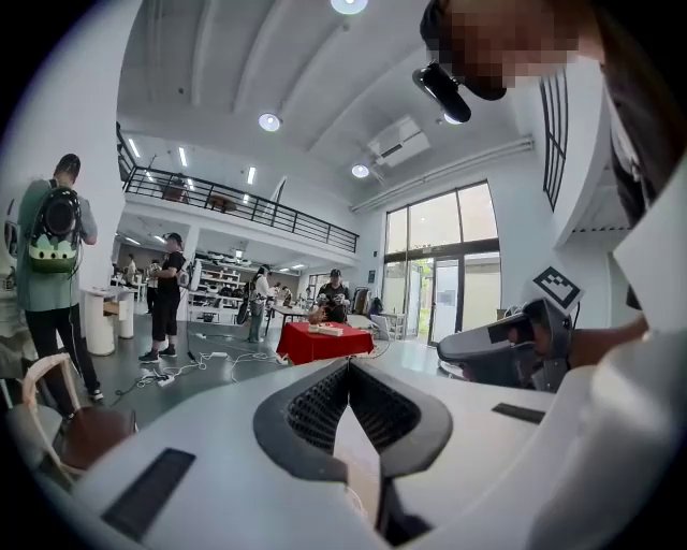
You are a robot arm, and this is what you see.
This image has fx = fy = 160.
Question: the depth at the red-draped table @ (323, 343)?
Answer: 1355 millimetres

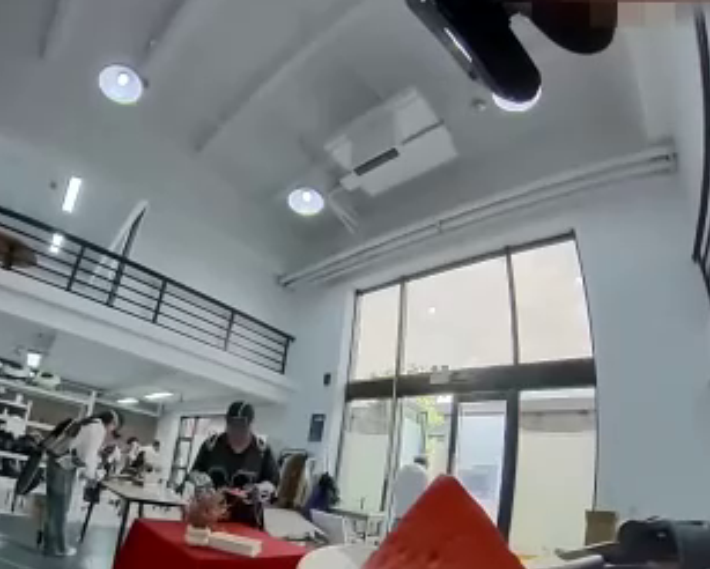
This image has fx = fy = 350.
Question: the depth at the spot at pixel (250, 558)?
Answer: 1057 millimetres

